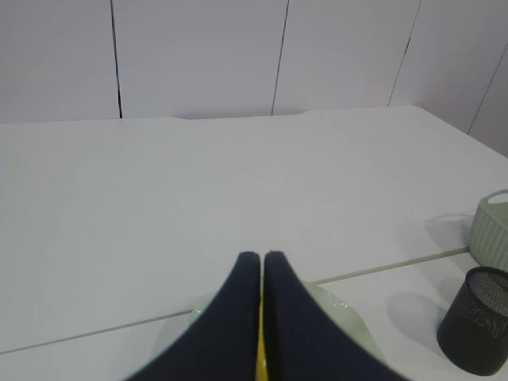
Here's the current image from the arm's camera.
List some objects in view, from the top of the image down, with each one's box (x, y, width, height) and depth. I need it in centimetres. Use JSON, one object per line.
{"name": "light green basket", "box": [469, 190, 39, 81], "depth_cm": 61.7}
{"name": "black mesh cup", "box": [437, 267, 71, 108], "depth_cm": 46.3}
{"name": "pale green plate", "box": [190, 281, 197, 83], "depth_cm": 47.3}

